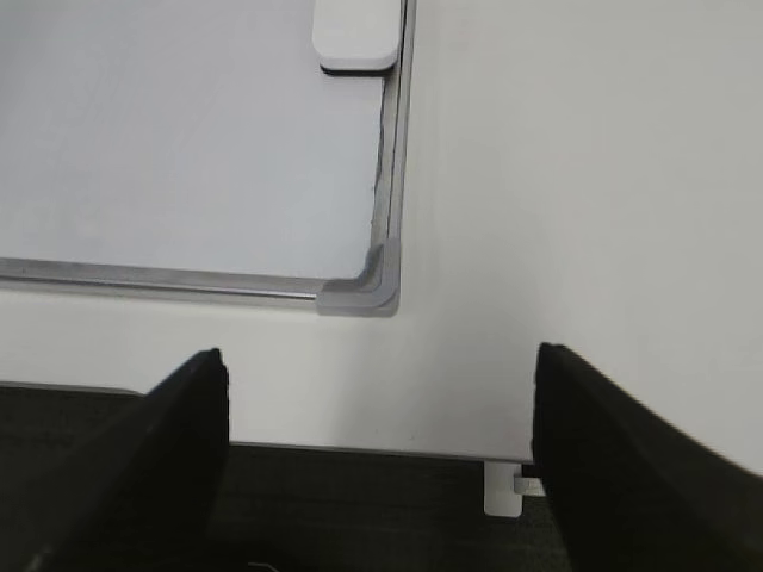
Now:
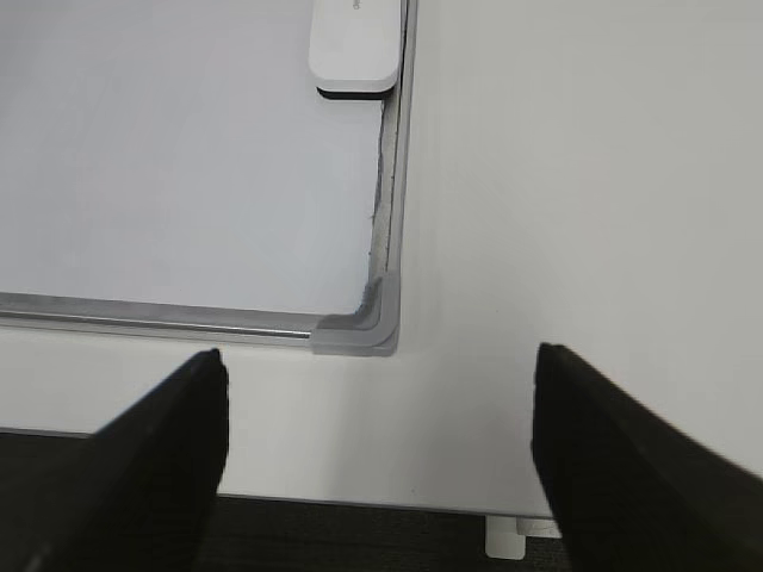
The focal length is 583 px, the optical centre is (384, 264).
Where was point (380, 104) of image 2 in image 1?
[381, 82]
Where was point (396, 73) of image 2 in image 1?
[396, 51]
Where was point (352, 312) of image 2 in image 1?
[355, 277]
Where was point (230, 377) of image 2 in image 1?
[242, 336]
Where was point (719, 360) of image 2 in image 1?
[698, 319]
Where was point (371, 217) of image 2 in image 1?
[372, 188]
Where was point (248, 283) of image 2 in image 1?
[257, 249]
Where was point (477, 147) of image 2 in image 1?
[473, 122]
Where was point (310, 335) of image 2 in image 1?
[316, 297]
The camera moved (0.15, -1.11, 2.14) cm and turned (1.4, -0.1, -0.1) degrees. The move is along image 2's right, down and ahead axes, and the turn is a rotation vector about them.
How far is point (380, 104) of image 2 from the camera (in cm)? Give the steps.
Match in image 1: (381, 82)
Lens distortion: small
Without the rotation = (381, 82) rotated by (-1.4, 0.1, 0.1) degrees = (382, 98)
Parallax in y = 98 − 104 = -6 px, too small to triangulate
Depth by eye ≈ 39.8 cm
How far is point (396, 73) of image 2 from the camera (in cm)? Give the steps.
Match in image 1: (396, 51)
Lens distortion: small
Without the rotation = (396, 51) rotated by (-1.4, 0.1, 0.1) degrees = (397, 67)
Parallax in y = 67 − 73 = -6 px, too small to triangulate
Depth by eye ≈ 39.7 cm
